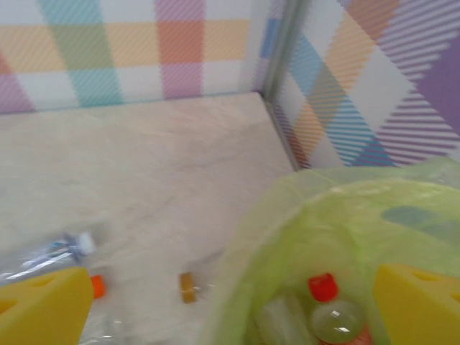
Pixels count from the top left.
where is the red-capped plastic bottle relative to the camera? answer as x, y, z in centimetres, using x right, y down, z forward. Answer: (12.2, 16.0, 30.6)
